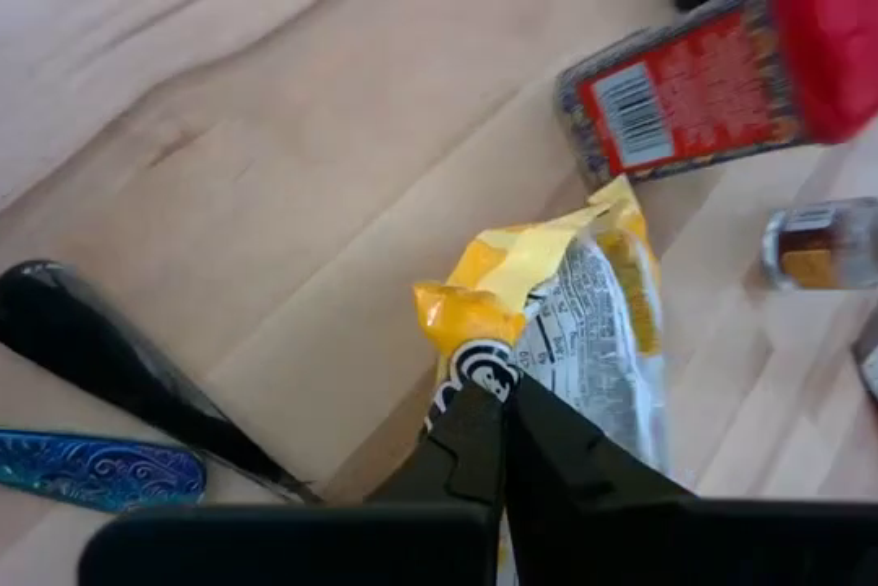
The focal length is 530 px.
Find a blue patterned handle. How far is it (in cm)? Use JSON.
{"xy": [60, 464], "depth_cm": 11.1}
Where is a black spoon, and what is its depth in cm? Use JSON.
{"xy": [99, 367], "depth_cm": 11.5}
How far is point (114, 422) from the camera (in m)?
0.12
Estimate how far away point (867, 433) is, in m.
0.31
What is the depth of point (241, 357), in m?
0.13
